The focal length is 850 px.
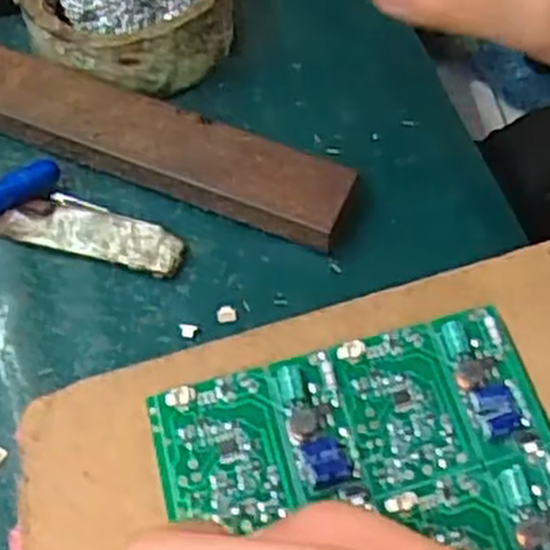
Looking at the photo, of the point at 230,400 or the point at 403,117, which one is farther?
the point at 403,117

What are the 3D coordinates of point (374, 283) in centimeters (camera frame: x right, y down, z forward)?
(3.5, 0.3, 30.1)

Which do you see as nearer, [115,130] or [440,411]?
[440,411]

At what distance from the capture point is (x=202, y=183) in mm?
302

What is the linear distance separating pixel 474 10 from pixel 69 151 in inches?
6.17

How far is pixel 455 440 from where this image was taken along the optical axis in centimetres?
24.1

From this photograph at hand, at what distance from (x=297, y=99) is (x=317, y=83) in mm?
13

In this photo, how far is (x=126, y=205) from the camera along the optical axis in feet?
1.05

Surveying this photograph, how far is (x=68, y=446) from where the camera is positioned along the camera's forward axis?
10.10 inches

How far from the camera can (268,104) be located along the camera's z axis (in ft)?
1.11

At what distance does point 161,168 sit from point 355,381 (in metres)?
0.11

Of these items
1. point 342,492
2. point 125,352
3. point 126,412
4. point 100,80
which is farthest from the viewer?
point 100,80

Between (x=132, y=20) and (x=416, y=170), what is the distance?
0.13m

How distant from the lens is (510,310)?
26.9cm

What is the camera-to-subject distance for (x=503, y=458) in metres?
0.24

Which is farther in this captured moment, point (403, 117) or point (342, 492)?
point (403, 117)

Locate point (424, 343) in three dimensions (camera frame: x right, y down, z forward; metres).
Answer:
(0.045, 0.020, 0.256)

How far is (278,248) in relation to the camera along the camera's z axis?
304 millimetres

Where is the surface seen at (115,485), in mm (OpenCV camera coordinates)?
(-44, 58, 251)

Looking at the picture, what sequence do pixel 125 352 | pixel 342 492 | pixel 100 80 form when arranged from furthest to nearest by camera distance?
pixel 100 80 > pixel 125 352 > pixel 342 492

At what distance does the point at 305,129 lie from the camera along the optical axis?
1.093ft

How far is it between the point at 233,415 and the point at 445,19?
0.436ft
